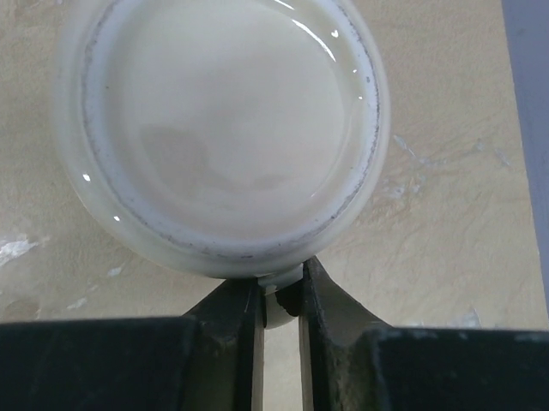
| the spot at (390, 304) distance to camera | 206mm |
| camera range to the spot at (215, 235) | 94mm |
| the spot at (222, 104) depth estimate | 96mm |
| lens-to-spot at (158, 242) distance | 92mm |
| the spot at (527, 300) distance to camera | 225mm |
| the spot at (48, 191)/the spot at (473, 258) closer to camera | The spot at (48, 191) |
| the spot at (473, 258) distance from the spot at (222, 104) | 185mm |
